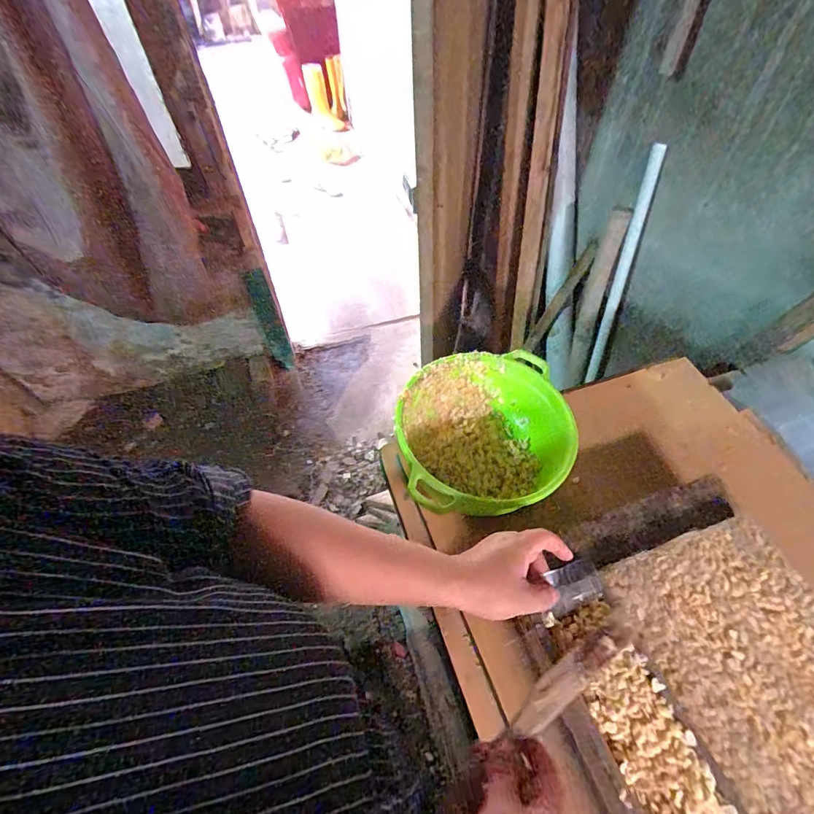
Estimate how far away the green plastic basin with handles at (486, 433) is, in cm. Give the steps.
Edges: (393, 430), (578, 430)
Physical span: about 22.9 cm
Span in the image = 578 - 393 = 185 px
Focal length: about 430 px
Depth = focal length * physical span / span in the image = 430 * 22.9 / 185 = 53.2 cm
